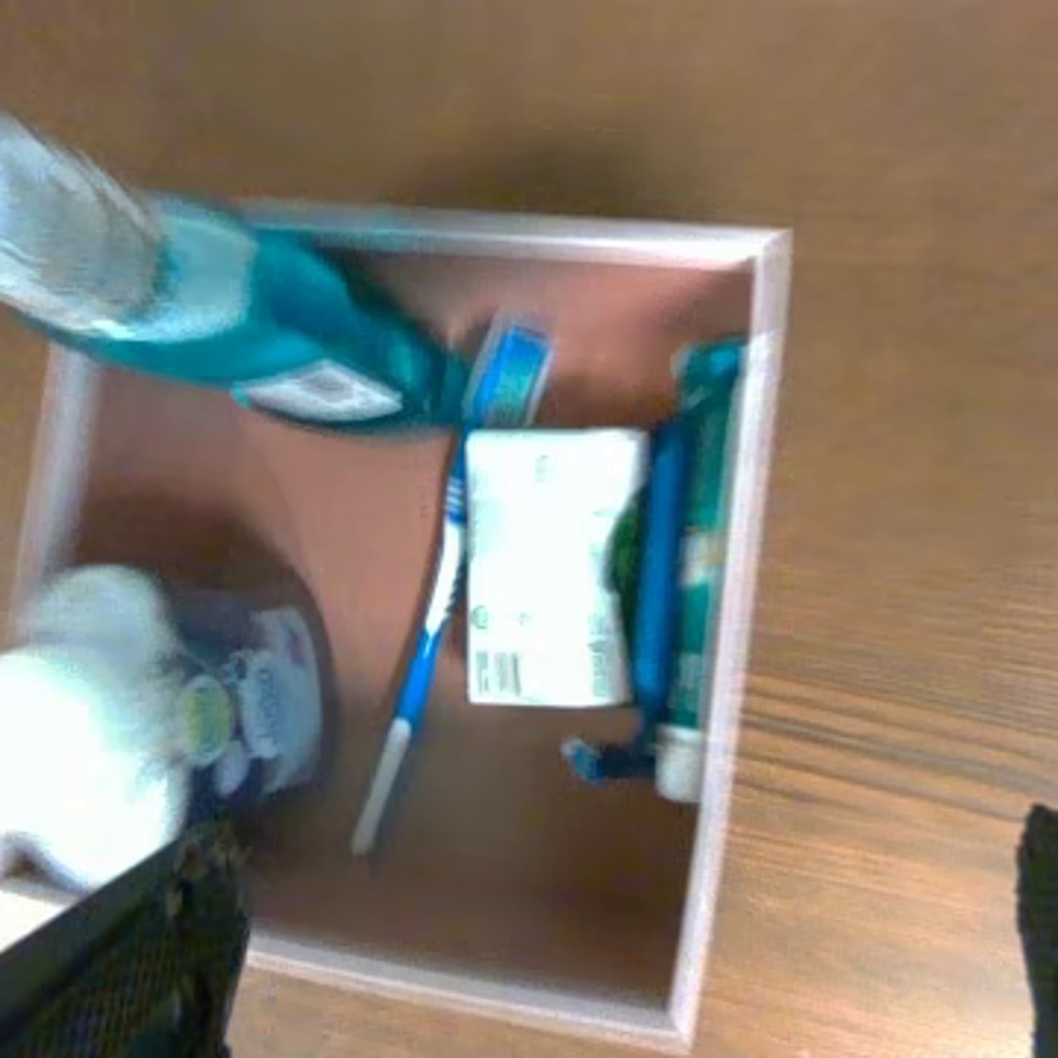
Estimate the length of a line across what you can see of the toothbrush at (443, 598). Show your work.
Physical span ≈ 18.8 cm
Edges: (368, 853), (524, 327)
Apparent span = √((524 − 368)² + (853 − 327)²) = 549 px
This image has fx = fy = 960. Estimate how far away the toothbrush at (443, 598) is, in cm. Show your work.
Depth = focal length × physical span / apparent span = 960 × 18.8 / 549 = 32.9 cm
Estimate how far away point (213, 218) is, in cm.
20.8
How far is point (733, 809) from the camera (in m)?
0.307
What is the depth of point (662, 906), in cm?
30.6
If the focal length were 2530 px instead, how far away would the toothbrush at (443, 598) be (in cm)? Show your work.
Depth = focal length × physical span / apparent span = 2530 × 18.8 / 549 = 86.6 cm
